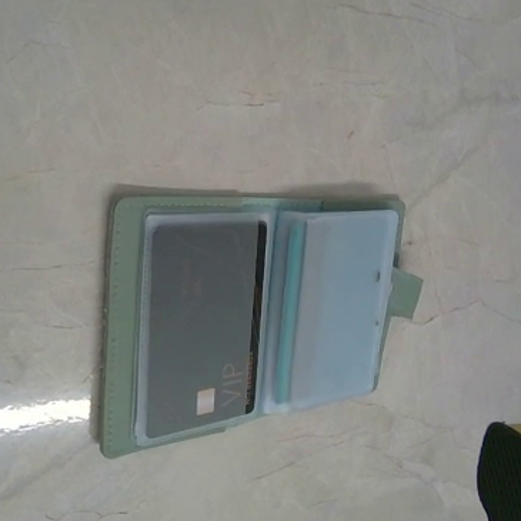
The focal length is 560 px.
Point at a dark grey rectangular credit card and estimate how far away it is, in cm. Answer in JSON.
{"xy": [200, 326], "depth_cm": 22.8}
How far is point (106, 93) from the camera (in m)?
0.20
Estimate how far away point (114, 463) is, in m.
0.23
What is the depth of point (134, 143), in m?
0.21
